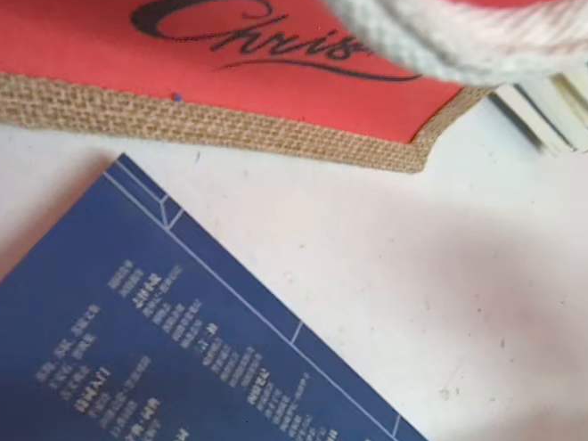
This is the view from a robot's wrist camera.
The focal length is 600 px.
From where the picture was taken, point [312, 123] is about 23.2 cm away.
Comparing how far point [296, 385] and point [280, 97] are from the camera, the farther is point [280, 97].
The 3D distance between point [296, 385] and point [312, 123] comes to 9.6 cm.
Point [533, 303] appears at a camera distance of 30.0 cm.
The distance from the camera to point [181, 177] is 19.5 cm.
